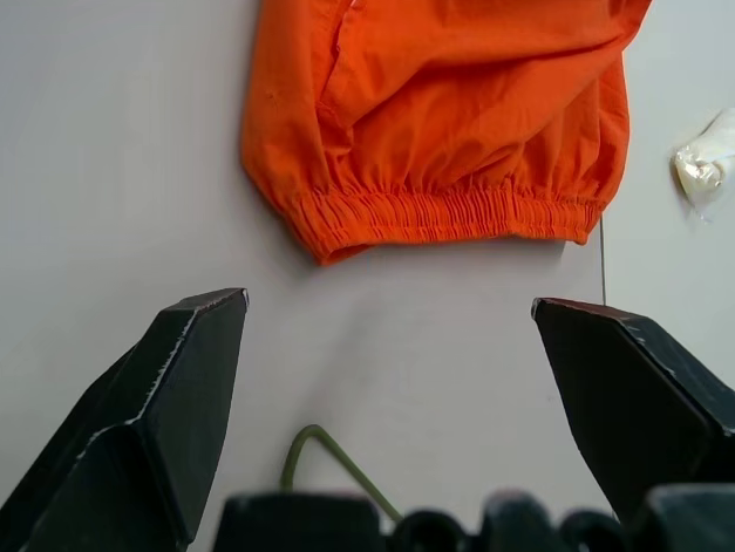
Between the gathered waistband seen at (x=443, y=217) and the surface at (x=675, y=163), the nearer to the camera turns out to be the gathered waistband seen at (x=443, y=217).
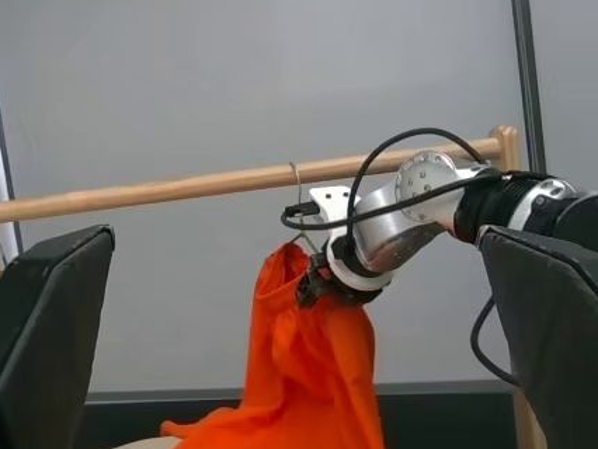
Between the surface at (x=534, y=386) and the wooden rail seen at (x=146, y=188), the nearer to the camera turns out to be the surface at (x=534, y=386).
